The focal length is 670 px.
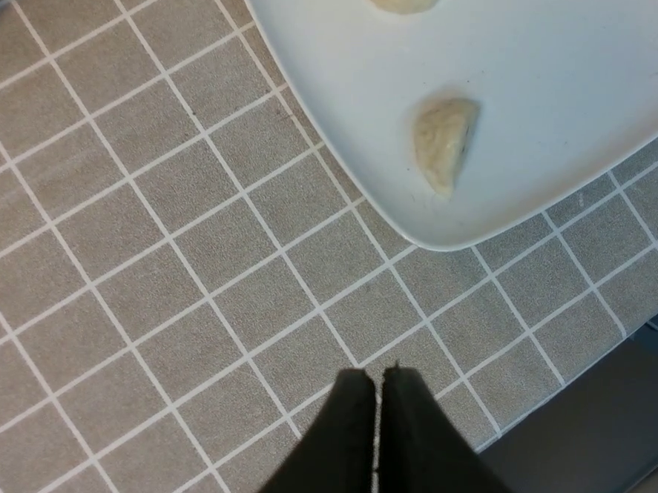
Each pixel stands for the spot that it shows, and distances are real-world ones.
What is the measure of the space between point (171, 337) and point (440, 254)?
0.516 feet

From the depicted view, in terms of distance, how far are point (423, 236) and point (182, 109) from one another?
15.3cm

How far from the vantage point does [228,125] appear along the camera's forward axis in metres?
0.382

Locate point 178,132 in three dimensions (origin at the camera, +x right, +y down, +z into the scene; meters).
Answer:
(-0.084, -0.064, 0.379)

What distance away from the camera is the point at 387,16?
0.388 m

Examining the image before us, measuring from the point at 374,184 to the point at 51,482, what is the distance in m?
0.232

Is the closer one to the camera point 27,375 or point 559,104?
point 27,375

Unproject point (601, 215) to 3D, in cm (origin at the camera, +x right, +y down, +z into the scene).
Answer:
(16.3, -1.9, 39.5)

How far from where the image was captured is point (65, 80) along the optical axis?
1.239 ft

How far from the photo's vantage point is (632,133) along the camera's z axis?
0.386 meters

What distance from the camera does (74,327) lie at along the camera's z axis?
36.7 cm

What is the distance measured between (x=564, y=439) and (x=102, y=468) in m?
0.412

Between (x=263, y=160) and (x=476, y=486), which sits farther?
(x=263, y=160)

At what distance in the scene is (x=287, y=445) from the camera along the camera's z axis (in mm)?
369

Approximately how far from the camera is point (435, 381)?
37.9 centimetres

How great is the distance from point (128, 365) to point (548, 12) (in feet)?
1.035

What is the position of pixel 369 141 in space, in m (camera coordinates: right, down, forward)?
(0.023, -0.060, 0.381)

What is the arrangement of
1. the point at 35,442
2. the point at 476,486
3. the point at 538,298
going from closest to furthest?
the point at 476,486, the point at 35,442, the point at 538,298

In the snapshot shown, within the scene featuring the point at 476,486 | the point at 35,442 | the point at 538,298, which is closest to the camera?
the point at 476,486

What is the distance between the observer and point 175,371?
36.8 cm

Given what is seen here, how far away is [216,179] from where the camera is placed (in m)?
0.379

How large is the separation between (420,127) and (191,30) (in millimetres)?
141

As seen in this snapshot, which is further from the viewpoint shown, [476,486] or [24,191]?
[24,191]
